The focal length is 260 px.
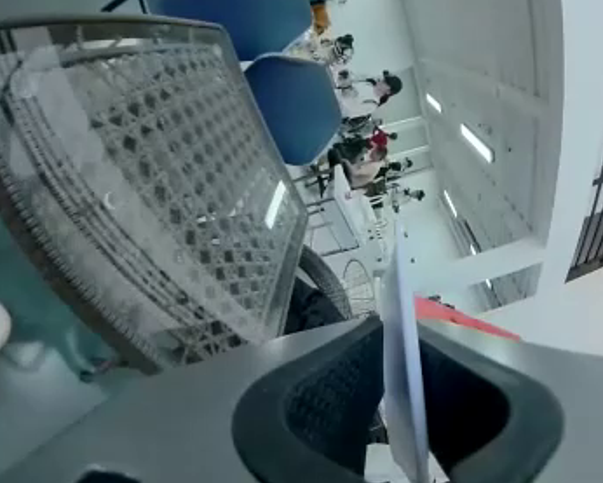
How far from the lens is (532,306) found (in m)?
2.485

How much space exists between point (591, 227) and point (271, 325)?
3.725m

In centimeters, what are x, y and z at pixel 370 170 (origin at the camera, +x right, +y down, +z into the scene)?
(97.8, -104.0, 364.3)

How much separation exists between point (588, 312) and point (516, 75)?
304.5 centimetres

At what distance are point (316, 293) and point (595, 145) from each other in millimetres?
2491

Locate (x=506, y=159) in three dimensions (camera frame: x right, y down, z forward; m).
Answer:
(2.715, -1.045, 2.686)

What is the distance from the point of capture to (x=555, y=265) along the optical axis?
7.235ft

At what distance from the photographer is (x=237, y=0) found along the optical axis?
2.596ft

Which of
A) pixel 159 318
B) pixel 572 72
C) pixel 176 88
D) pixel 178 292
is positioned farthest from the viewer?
pixel 572 72

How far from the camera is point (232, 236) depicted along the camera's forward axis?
52.8 cm

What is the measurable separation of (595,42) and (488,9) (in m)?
1.604

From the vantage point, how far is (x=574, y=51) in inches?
32.10

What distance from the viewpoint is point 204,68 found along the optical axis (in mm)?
515

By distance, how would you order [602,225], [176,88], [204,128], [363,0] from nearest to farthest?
[176,88], [204,128], [602,225], [363,0]

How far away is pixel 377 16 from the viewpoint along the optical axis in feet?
14.634

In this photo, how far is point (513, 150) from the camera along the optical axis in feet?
7.998

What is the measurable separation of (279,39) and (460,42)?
11.950 ft

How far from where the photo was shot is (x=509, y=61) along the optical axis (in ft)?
5.843

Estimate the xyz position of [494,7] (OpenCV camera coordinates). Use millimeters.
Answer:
(1916, -2507, 1590)

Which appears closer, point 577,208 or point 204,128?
point 204,128

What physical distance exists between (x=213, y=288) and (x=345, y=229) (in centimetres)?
197.8

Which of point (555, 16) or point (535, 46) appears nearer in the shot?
point (555, 16)

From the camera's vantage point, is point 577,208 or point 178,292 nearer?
point 178,292
